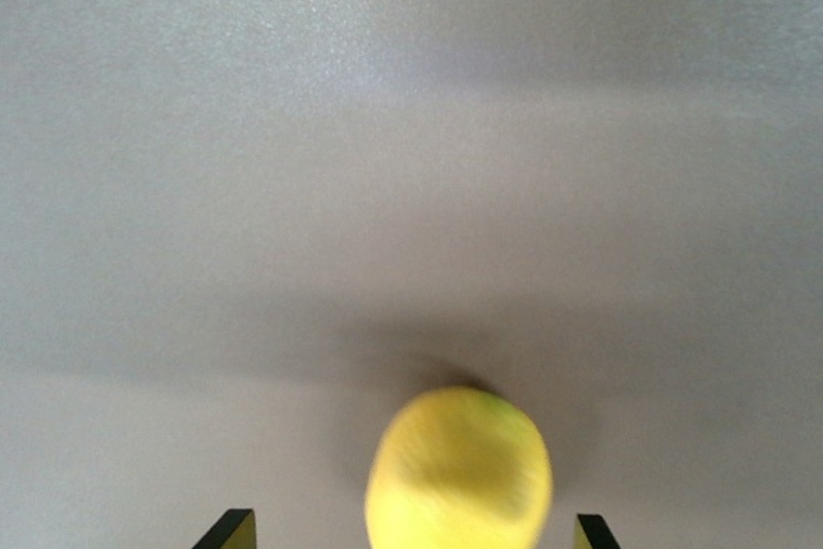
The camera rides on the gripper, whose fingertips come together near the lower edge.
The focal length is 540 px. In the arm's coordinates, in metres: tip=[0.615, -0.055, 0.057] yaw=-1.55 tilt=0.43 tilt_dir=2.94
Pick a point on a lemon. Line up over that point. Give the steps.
Lemon: pixel (460, 482)
Going straight down, the gripper lands at: (418, 528)
Gap right in the picture: about 0.013 m
Gap up in the picture: about 0.014 m
Picture right, in the arm's axes = (cos(yaw), sin(yaw)) = (cos(-1.55), sin(-1.55)) = (0.021, -1.000)
Picture up, in the arm's axes = (-sin(yaw), cos(yaw)) = (1.000, 0.021)
Move = gap right * picture right + gap up * picture up = 0.013 * (0.021, -1.000) + 0.014 * (1.000, 0.021) = (0.014, -0.013) m
Target = tip + move = (0.615, -0.055) + (0.014, -0.013) = (0.629, -0.068) m
Length of the move = sqrt(0.014^2 + (-0.013)^2) = 0.019 m
Lined up to begin with (within 0.02 m)? 0.019 < 0.02, so yes
